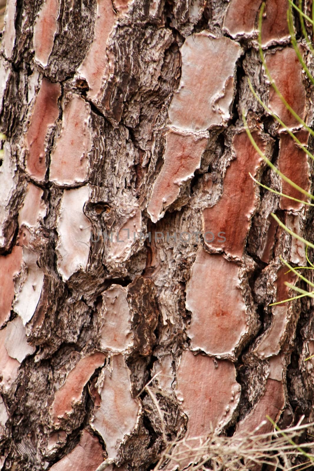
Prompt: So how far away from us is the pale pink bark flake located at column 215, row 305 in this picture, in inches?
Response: It's roughly 18.1 inches from the lens.

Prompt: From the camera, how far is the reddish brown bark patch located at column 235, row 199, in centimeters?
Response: Depth: 45.7 centimeters.

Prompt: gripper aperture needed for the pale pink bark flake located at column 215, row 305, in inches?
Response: That'd be about 1.8 inches.

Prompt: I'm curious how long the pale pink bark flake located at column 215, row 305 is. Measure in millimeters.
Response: 80 millimeters or so.

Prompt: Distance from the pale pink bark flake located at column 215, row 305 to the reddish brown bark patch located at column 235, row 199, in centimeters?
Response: Looks like 8.6 centimeters.

